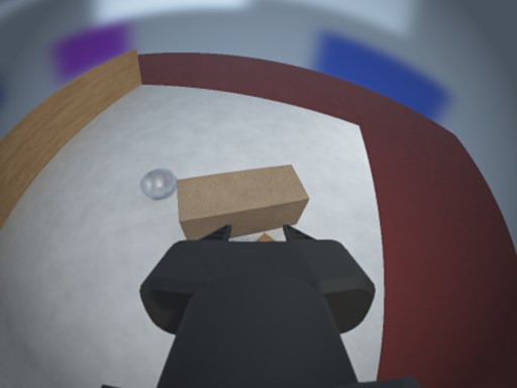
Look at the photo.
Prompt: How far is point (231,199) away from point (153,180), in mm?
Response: 248 millimeters

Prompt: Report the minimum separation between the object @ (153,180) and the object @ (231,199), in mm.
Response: 42 millimeters

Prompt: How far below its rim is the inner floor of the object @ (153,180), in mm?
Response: 38 millimeters

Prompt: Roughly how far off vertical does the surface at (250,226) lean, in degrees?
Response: 0°

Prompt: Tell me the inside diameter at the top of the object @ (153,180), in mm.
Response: 81 millimeters

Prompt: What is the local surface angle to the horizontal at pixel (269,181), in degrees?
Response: 0°

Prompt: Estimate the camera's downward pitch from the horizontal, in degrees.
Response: 51°

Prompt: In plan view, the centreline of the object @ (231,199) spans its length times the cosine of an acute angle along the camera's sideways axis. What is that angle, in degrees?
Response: 16°

